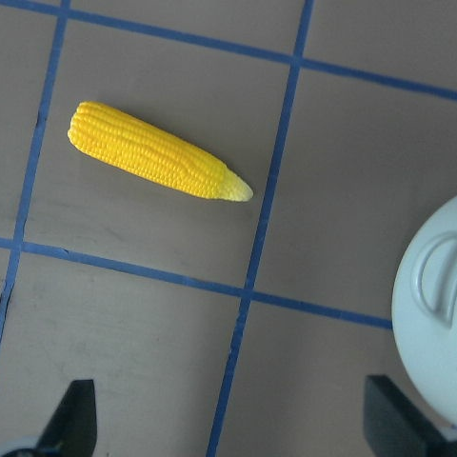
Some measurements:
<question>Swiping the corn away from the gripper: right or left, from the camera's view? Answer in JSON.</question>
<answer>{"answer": "left"}</answer>
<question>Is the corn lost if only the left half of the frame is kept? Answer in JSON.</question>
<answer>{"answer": "no"}</answer>
